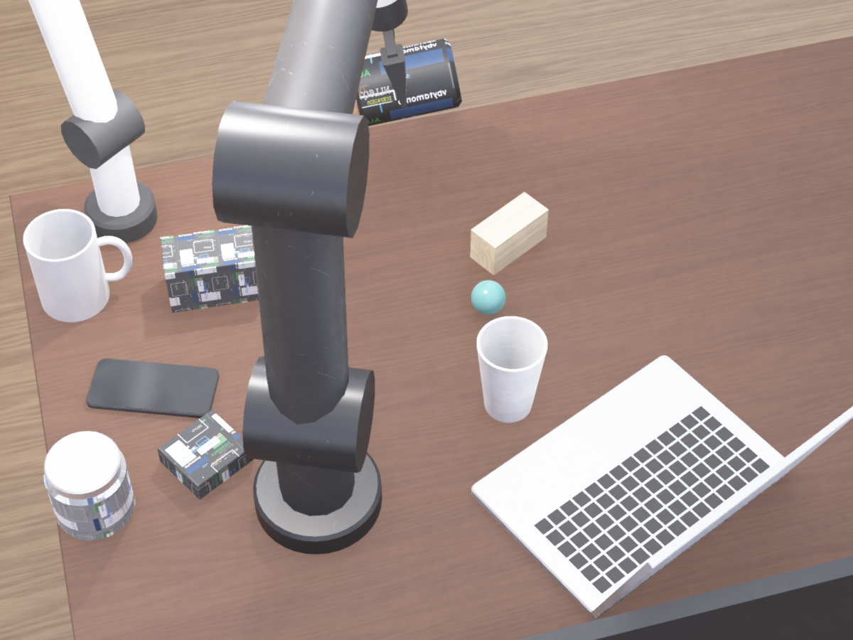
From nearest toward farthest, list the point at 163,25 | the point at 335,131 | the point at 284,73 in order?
1. the point at 335,131
2. the point at 284,73
3. the point at 163,25

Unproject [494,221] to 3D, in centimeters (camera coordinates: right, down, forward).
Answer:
(8.6, -12.5, 198.7)

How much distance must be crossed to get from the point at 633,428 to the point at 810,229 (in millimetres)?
419

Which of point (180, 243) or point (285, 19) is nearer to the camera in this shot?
point (180, 243)

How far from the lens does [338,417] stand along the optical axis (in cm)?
159.4

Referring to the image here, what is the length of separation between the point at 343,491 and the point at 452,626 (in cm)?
18.8

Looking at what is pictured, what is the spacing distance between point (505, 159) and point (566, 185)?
0.307ft

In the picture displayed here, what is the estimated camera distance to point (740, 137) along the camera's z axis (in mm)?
2159

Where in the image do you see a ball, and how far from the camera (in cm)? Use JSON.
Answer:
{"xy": [488, 297], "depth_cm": 192.5}

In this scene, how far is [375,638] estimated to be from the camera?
5.481 feet

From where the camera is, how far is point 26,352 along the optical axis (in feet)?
9.412

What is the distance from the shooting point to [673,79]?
2.235m

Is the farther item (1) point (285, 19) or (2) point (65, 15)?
(1) point (285, 19)

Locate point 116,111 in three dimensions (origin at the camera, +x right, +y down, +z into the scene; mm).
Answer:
(-378, -254, 1909)

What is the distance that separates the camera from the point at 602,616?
1.688 meters

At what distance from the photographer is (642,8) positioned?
11.455 feet

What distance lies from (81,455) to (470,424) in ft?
1.484

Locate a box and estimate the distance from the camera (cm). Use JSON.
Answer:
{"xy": [204, 454], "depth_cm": 178.9}

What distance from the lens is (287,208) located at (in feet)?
4.464
